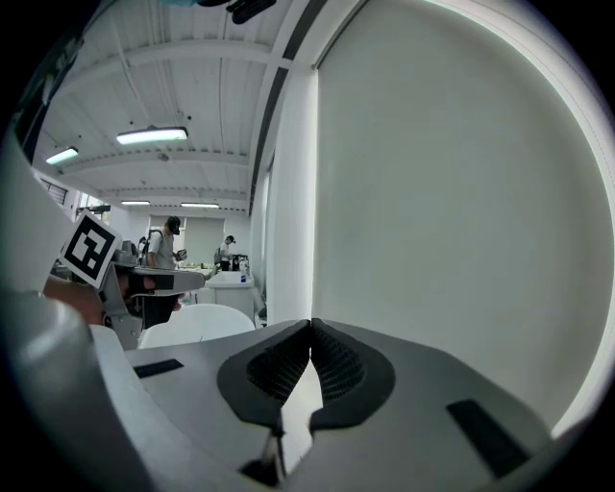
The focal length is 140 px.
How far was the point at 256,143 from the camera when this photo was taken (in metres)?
1.922

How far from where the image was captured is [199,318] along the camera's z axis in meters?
0.957

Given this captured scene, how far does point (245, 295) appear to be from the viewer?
1660 millimetres

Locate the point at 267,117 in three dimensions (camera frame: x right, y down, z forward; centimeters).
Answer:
(-53.9, -167.6, 150.8)

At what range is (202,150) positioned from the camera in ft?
6.901

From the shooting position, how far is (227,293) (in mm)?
1574

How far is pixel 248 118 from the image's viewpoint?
1527mm

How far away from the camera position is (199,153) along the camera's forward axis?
214.7 centimetres

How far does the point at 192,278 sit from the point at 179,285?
0.077 ft

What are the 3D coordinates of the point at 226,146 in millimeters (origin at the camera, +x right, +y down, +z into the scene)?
(-1450, -1737, 2066)

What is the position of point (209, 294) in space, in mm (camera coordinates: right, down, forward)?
(-1207, 601, 1509)

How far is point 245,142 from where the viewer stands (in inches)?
78.86

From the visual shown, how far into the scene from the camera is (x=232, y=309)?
1.102 meters
